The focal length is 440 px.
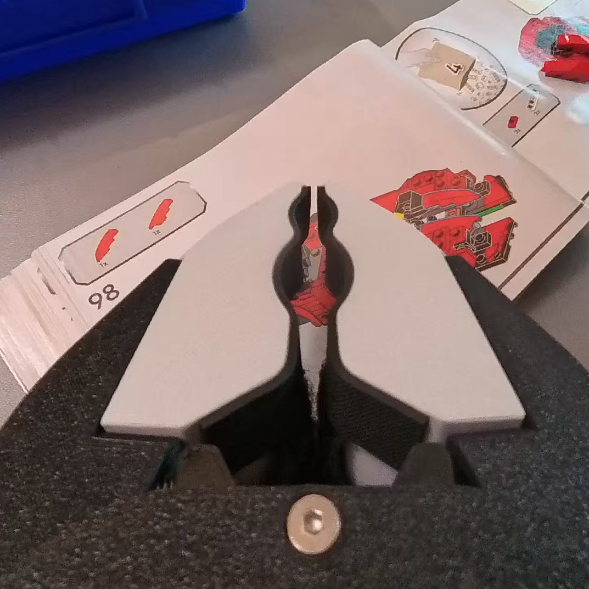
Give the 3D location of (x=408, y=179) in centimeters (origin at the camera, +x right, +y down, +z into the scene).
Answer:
(4.6, -4.7, 17.0)

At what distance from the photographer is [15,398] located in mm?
153

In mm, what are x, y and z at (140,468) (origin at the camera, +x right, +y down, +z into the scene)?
(-20, 22, 65)

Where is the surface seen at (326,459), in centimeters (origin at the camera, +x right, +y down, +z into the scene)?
(1.0, 4.8, 14.8)

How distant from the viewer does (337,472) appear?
14.7cm

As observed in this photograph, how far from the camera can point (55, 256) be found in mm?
167

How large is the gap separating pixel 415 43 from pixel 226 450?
0.219 meters

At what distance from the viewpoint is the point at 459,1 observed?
0.732 ft

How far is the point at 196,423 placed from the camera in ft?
0.228

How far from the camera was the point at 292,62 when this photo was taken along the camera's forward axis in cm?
20.5

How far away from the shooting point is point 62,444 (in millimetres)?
68

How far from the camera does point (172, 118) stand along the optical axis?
0.192m

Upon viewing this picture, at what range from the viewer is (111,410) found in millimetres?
72

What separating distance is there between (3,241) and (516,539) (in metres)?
0.184
